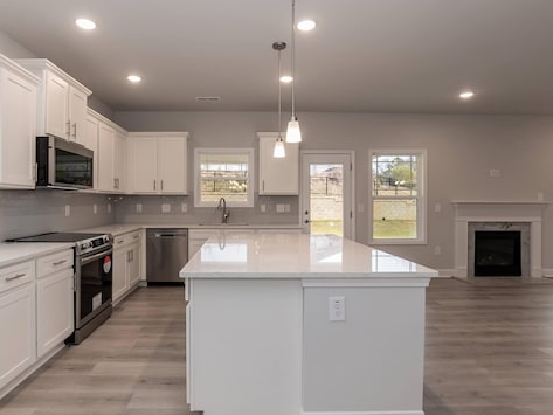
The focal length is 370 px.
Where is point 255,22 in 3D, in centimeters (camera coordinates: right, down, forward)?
(-18, -147, 294)

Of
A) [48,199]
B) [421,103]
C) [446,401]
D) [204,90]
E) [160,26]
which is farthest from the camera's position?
[421,103]

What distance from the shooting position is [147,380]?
2.50 meters

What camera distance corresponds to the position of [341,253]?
8.48 ft

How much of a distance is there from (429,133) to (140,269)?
196 inches

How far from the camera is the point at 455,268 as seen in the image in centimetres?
632

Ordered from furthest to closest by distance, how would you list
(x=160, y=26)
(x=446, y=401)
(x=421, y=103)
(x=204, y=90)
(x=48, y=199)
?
(x=421, y=103) → (x=204, y=90) → (x=48, y=199) → (x=160, y=26) → (x=446, y=401)

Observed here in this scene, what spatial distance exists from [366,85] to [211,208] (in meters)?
2.85

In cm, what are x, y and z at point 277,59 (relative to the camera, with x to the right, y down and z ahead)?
(0, -147, 368)

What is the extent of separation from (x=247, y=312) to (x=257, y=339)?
16cm

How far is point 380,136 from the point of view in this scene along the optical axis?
6131 millimetres

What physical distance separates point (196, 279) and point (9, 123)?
1940 mm

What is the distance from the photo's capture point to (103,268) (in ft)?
11.7

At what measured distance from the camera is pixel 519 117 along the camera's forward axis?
6.45 metres

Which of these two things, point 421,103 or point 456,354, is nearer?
point 456,354

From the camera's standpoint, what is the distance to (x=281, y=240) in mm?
3206

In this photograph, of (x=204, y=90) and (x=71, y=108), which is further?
(x=204, y=90)

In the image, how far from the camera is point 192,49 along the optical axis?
3412 mm

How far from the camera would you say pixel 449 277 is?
20.5 feet

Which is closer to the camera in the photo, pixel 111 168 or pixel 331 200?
pixel 111 168

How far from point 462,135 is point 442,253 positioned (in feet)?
6.36

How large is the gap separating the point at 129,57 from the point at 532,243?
662 centimetres

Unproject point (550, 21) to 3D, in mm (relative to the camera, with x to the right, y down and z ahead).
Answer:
(2140, -1468, 3135)
